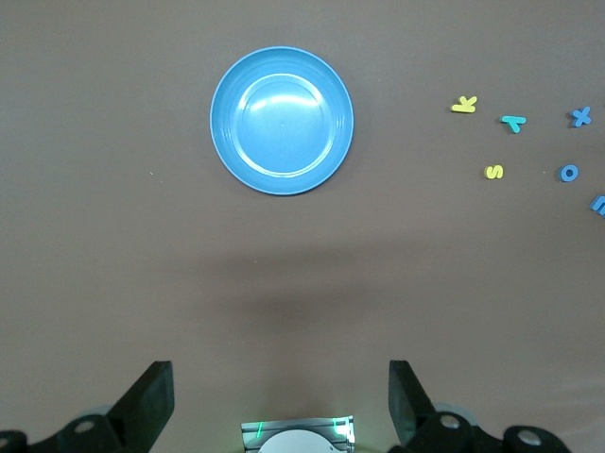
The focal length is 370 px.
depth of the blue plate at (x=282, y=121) Estimated at 51.7 centimeters.
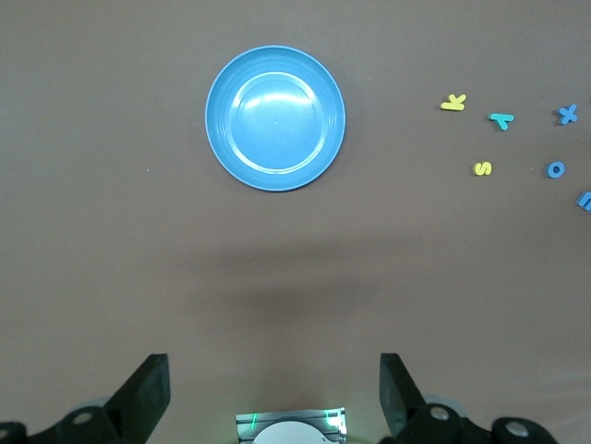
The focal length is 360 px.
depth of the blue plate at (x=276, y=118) Estimated at 51.7 centimeters.
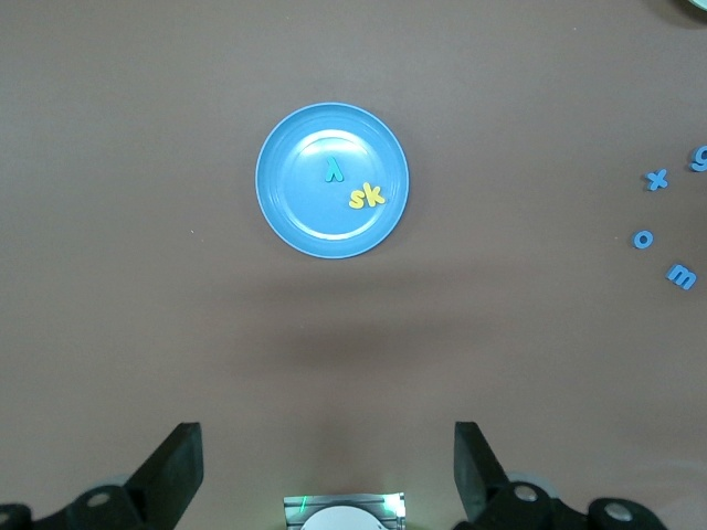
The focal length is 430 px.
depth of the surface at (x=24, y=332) Estimated at 61.7 centimeters.
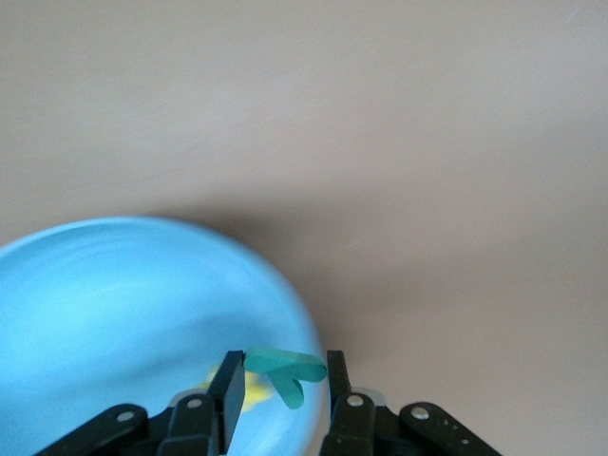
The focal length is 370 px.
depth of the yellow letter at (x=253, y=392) Estimated at 22.0 centimeters.
